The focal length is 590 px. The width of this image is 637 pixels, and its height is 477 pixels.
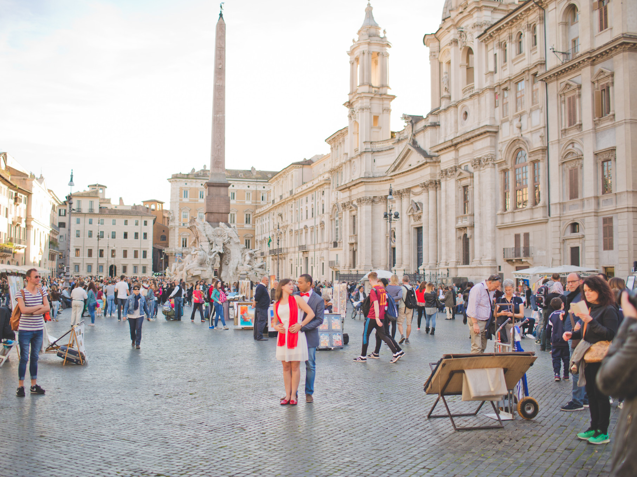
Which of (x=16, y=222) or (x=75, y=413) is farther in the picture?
(x=16, y=222)

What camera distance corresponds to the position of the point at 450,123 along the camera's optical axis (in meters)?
40.7

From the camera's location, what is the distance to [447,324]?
2076 cm

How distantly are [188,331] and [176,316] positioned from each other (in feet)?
14.6

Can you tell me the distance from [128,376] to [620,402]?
6.79 m

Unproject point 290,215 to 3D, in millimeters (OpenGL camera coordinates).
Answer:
(-3527, 2965, -74316)

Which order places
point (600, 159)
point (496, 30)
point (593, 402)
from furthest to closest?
point (496, 30)
point (600, 159)
point (593, 402)

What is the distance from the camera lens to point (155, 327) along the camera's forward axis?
18.0m

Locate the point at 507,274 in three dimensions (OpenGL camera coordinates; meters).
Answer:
(10.97, -2.07, -34.34)

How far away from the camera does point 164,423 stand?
6158 mm

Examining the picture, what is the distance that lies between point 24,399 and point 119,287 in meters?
13.0

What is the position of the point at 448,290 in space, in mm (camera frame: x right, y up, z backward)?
(5165, -2068, -23413)

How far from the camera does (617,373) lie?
2.63 meters

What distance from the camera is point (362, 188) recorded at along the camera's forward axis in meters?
53.3

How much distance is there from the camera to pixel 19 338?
7454 millimetres

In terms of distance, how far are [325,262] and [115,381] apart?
54547 millimetres

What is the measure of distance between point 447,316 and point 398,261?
24884mm

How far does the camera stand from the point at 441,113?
138ft

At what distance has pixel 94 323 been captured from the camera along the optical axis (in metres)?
19.3

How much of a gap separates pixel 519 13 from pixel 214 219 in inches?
812

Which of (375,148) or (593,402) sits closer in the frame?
(593,402)

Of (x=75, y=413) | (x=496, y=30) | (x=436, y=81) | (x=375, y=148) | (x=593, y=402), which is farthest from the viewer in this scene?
(x=375, y=148)
